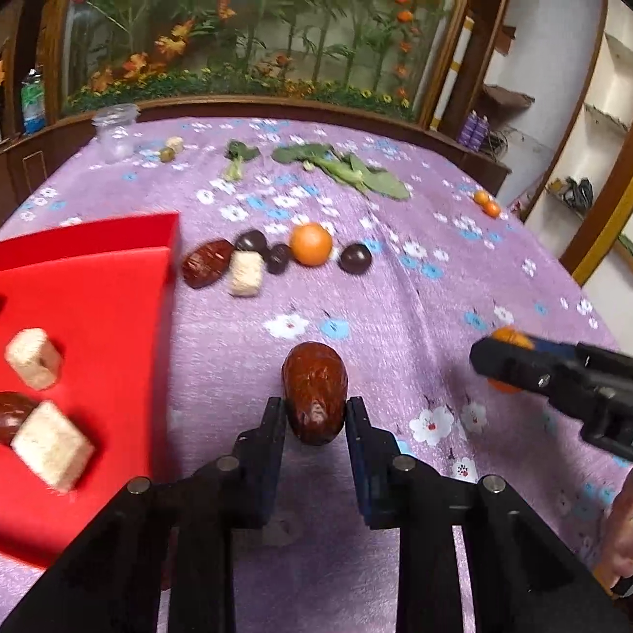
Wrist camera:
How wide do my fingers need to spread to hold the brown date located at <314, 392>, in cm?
approximately 2.6 cm
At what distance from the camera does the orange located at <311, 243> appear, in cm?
approximately 22.1 cm
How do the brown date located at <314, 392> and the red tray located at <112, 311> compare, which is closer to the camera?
the brown date
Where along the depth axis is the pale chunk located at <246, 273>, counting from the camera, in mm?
approximately 186 mm
